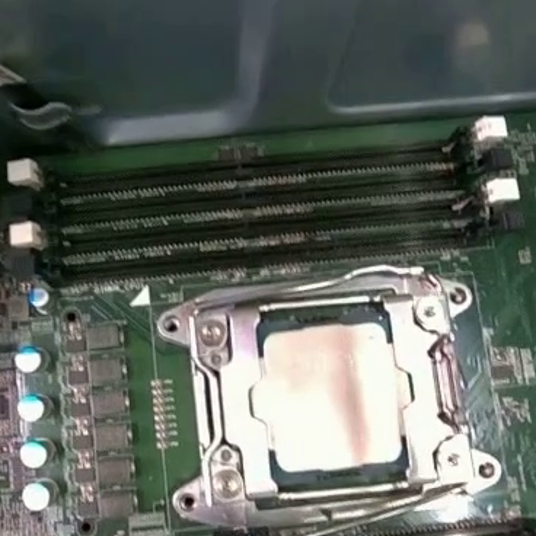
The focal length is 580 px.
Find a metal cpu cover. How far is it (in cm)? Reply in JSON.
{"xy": [325, 379], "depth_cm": 17.8}
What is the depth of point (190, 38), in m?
0.150
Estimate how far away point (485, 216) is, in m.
0.182
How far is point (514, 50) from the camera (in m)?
0.167
